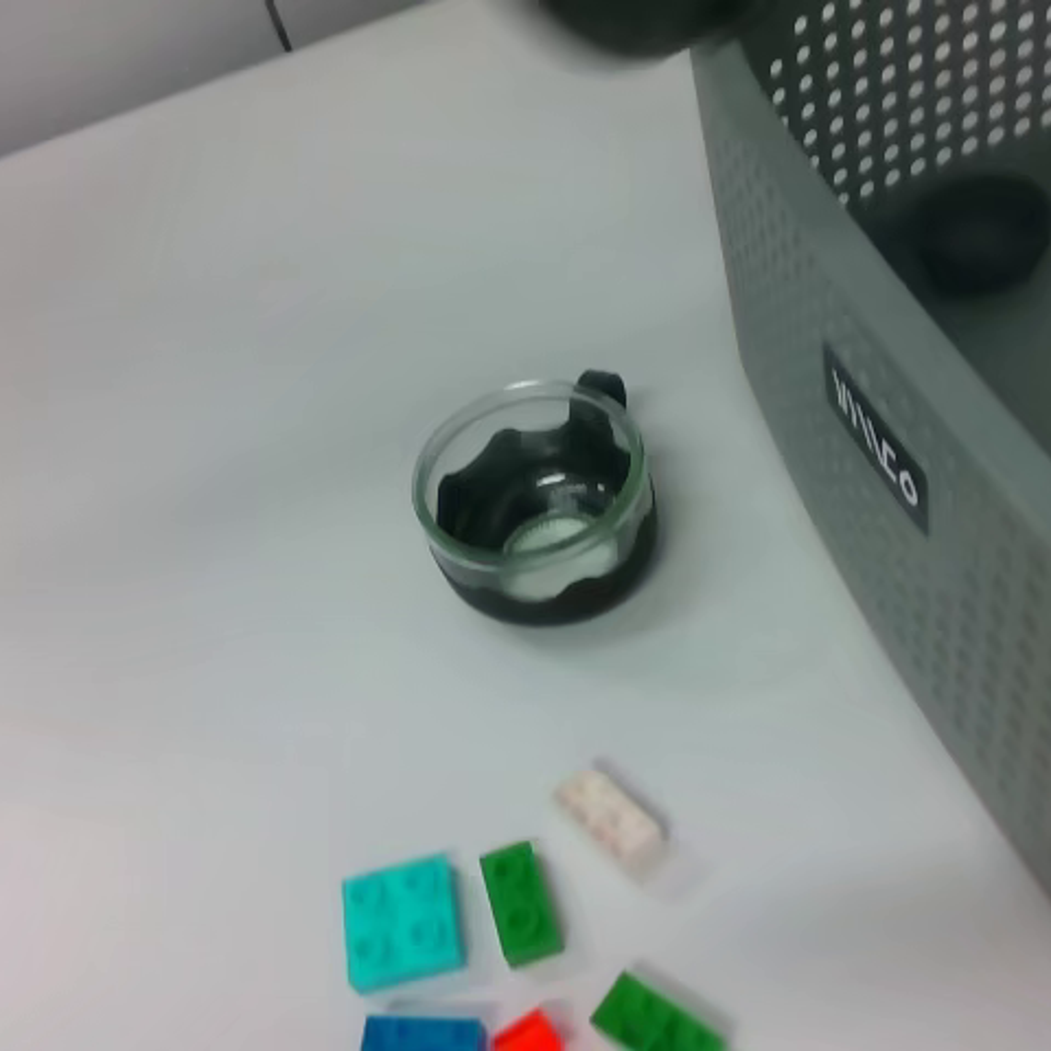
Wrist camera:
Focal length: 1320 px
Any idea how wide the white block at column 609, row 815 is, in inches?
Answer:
0.6 in
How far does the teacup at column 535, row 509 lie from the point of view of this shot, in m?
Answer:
0.449 m
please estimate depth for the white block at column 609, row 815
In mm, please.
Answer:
382 mm
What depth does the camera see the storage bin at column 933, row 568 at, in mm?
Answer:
315 mm
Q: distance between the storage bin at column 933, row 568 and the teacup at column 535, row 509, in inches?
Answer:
6.5 in
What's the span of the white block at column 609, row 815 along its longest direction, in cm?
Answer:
3.6 cm
